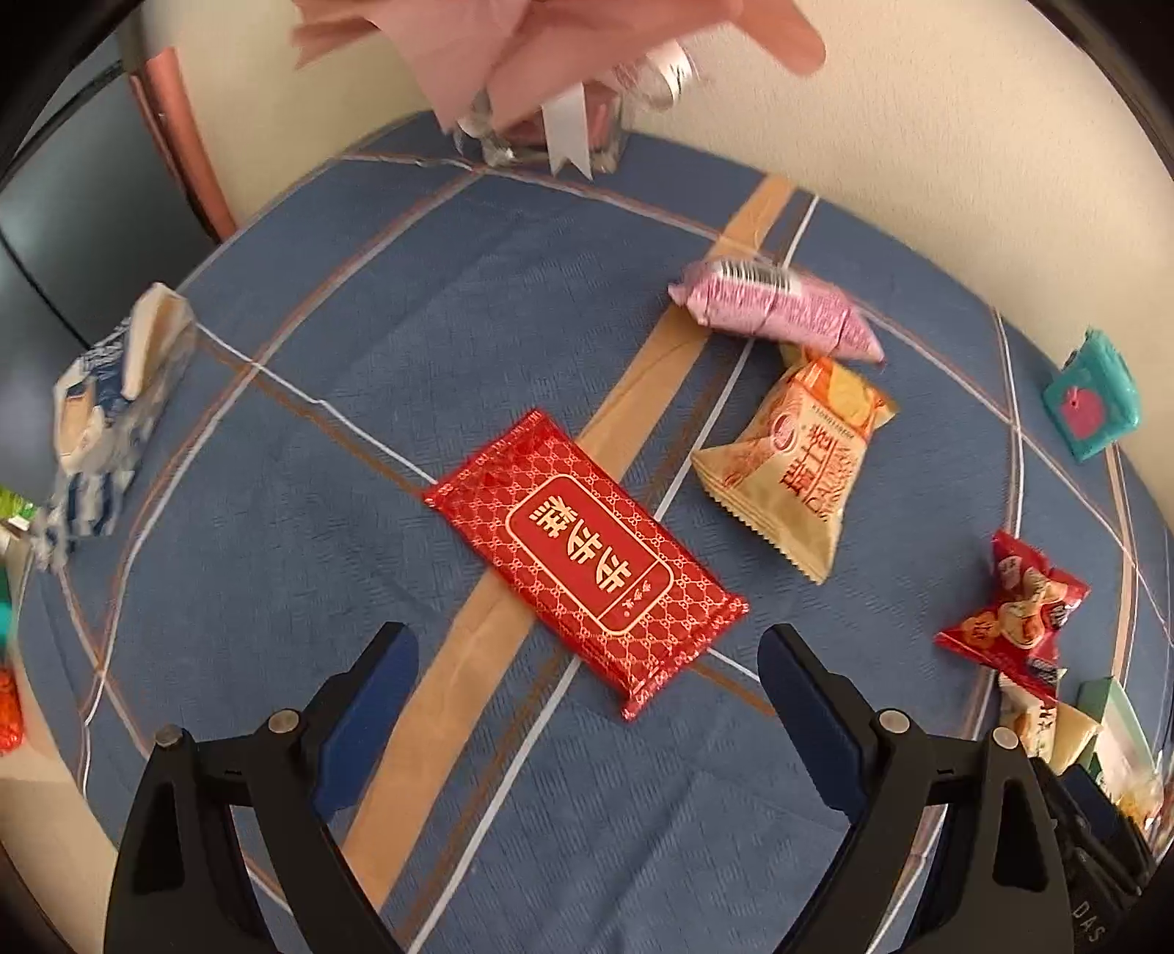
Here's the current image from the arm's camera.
Q: Does the right side of the frame lie nearer to the beige biscuit bag at pixel (789, 472) than the left side does? Format: JSON
A: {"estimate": "yes"}
Q: Calling sorted(objects, key=lambda o: o.y) on pixel coordinates with y pointing down, which is last, the red packet at pixel (580, 551) or the pink packet at pixel (735, 296)? Format: JSON
A: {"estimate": "the red packet"}
